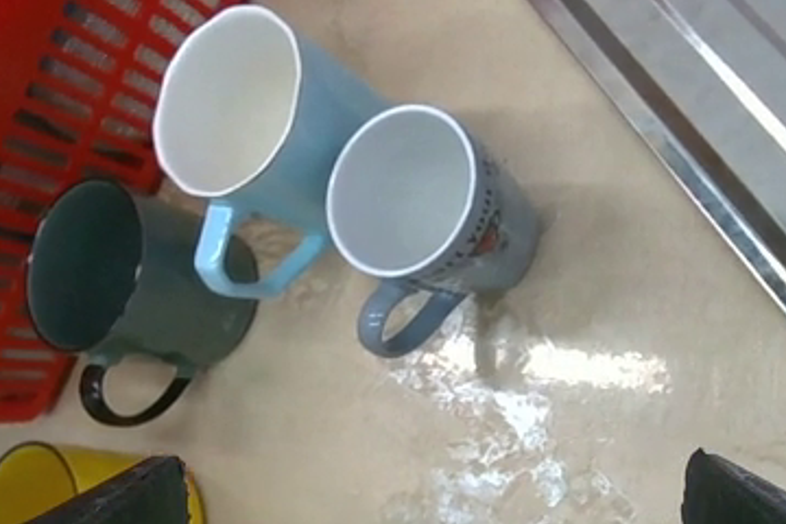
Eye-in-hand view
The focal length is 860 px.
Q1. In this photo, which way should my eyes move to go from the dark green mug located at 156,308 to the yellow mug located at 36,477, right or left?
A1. Left.

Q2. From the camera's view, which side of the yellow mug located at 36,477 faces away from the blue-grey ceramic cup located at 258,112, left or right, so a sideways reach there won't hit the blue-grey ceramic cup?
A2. Left.

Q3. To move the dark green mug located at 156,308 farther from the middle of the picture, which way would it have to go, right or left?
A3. Left.

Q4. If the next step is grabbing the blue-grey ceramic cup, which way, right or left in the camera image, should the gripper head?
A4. Left.

